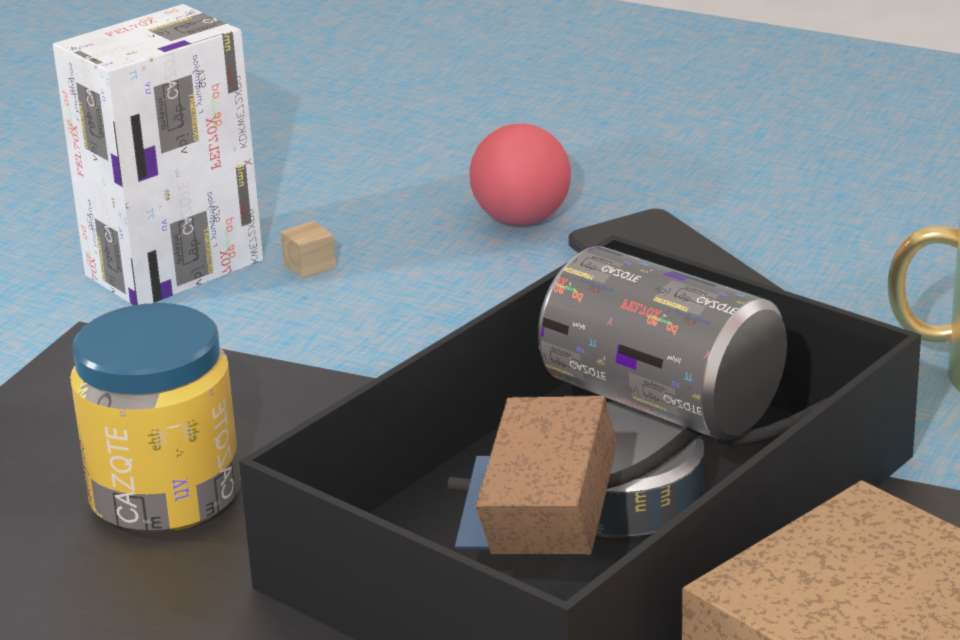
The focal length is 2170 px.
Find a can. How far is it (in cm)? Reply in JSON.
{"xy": [663, 341], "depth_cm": 107.5}
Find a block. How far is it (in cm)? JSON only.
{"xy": [308, 249], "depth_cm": 136.5}
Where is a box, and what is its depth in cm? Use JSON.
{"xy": [547, 475], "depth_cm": 100.2}
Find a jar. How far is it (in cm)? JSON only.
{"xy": [155, 417], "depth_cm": 108.6}
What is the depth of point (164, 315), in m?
1.127
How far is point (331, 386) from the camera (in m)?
1.252
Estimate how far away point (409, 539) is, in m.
0.980
